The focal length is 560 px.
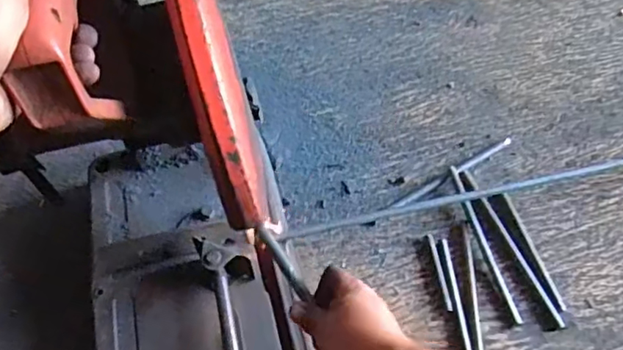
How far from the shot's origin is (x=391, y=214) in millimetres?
822

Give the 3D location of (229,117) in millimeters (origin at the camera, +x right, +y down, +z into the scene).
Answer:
(-55, -39, 377)

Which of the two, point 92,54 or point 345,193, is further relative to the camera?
point 345,193

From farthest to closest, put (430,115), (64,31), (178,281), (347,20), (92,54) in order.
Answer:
1. (347,20)
2. (430,115)
3. (178,281)
4. (92,54)
5. (64,31)

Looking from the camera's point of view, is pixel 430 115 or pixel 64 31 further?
pixel 430 115

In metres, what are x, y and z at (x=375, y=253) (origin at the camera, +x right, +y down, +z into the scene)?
(0.089, 0.110, 0.792)

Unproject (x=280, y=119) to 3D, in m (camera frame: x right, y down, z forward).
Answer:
(-0.051, -0.091, 0.930)

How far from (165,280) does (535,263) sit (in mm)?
490

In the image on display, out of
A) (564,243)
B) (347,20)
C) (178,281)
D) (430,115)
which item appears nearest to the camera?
(178,281)

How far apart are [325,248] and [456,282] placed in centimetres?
18.3

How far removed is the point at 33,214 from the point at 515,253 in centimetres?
70.1

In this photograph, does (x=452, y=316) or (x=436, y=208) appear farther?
(x=436, y=208)

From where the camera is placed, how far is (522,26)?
103.3 centimetres

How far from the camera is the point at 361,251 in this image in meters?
0.793

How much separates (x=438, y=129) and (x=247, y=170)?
575mm

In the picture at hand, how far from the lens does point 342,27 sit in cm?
105.8

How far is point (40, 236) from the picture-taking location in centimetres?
83.2

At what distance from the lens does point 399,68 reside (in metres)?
0.994

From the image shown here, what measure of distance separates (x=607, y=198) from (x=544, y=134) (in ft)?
0.442

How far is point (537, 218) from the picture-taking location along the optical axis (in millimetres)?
806

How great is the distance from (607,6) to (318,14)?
54.1 centimetres

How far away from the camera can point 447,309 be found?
73.6cm

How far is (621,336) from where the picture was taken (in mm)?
715
